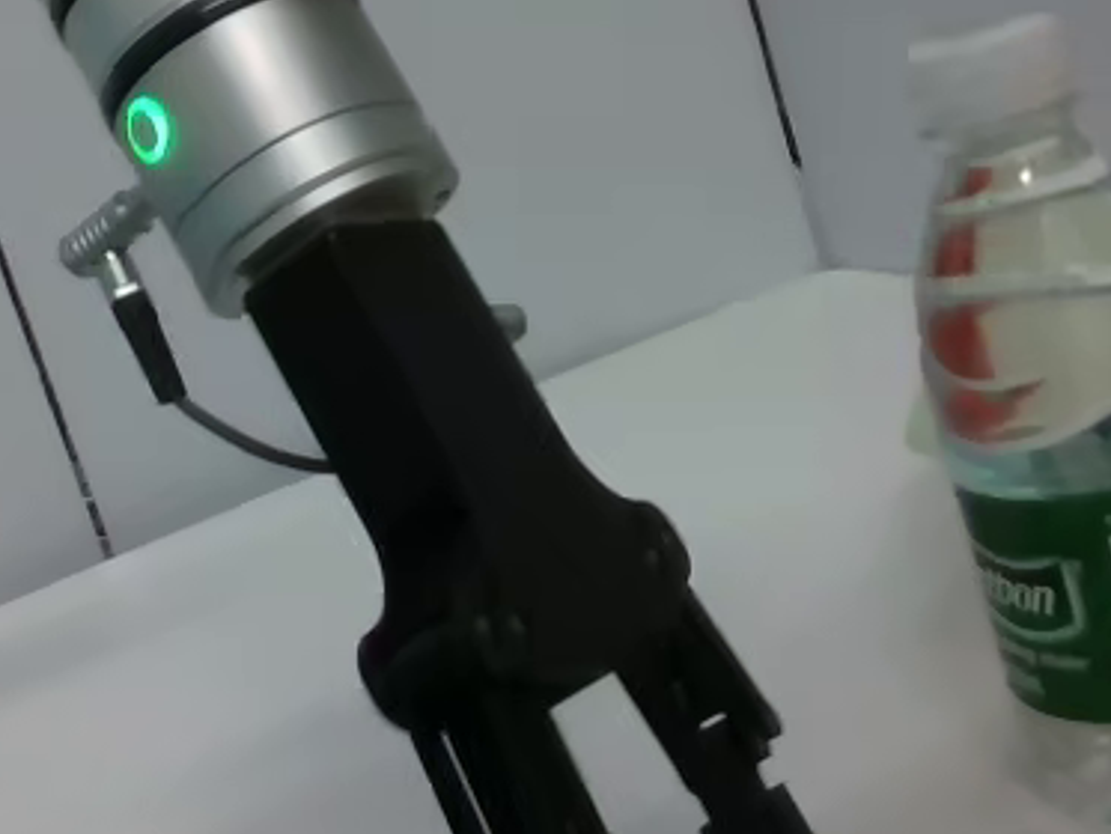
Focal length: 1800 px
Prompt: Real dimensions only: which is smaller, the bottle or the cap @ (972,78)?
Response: the cap

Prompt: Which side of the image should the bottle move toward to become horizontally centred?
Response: left

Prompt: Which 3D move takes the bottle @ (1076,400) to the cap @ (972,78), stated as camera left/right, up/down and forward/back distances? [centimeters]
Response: left by 2.2 centimeters, up by 6.7 centimeters and back by 0.0 centimeters

